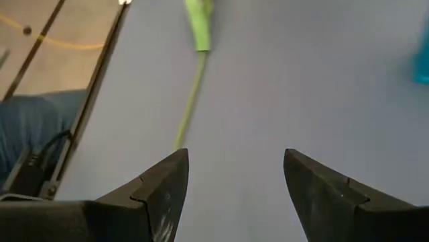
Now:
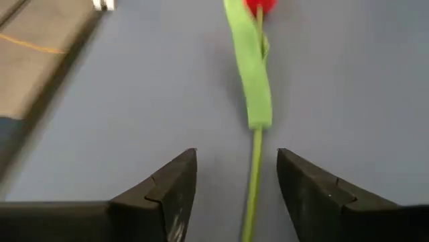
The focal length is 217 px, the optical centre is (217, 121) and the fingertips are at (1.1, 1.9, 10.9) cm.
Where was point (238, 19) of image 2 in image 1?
[192, 3]
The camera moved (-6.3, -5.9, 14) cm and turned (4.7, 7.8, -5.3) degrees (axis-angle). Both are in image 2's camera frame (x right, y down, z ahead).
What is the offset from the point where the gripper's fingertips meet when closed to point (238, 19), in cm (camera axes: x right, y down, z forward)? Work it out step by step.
In image 1: (192, 3)
Lens distortion: small
Corrected for the turn = (192, 3) rotated by (-4.7, -7.8, 5.3) degrees = (173, 20)
Parallax in x = 173 - 238 = -65 px
Pixels from centre = 173 - 217 = -44 px
Depth = (focal length × move right - pixels from centre × move ahead) / parallax = (217 × (-6.3) - (-44) × 14) / (-65) = (-1367.1 - (-616)) / (-65) = -751.1 / (-65) = 11.6 cm
Right of the camera = (x - centre x) × depth / focal length = (238 - 217) × 11.6 / 217 = 1.1 cm
Down from the camera = (y - centre y) × depth / focal length = (19 - 121) × 11.6 / 217 = -5.5 cm
From the fingertips = (right, down, depth) - fingertips = (1.1, -5.5, 11.6) - (1.1, 1.9, 10.9) = (0.0, -7.4, 0.7) cm
Would closing now pinch that exact spot? no
